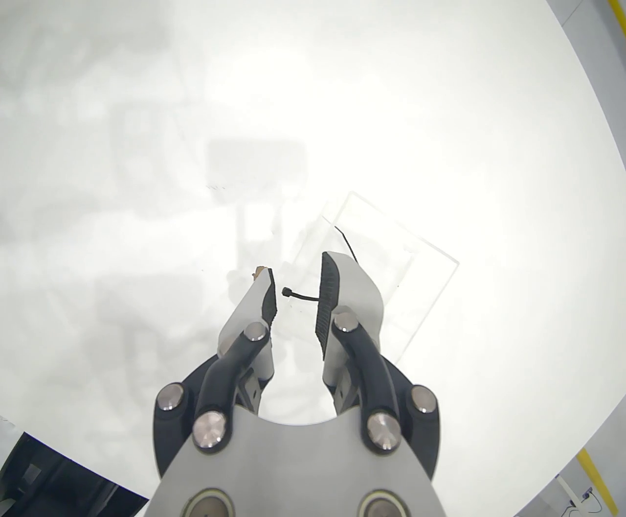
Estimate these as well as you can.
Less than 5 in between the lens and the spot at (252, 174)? no
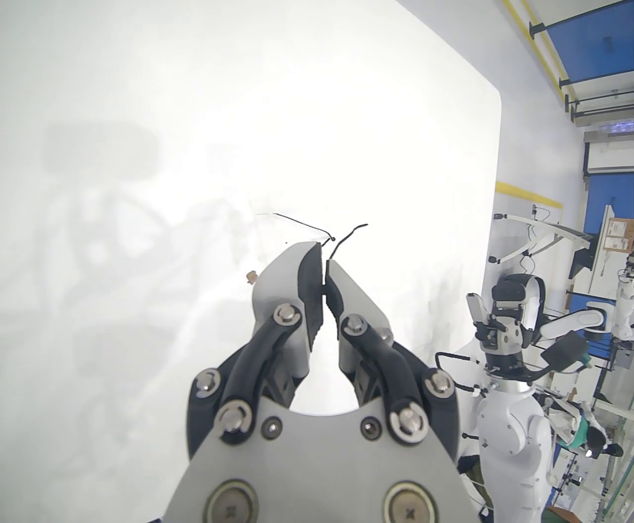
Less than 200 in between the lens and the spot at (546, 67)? yes
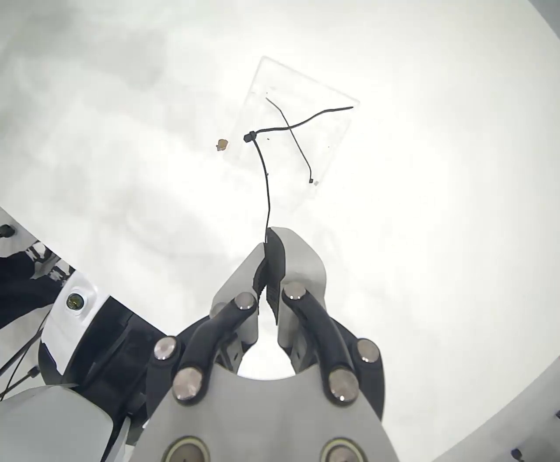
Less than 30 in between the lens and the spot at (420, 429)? yes
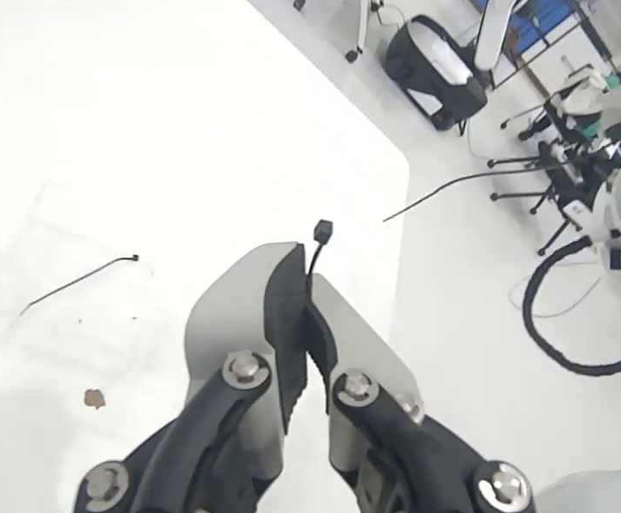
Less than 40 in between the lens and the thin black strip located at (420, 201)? no
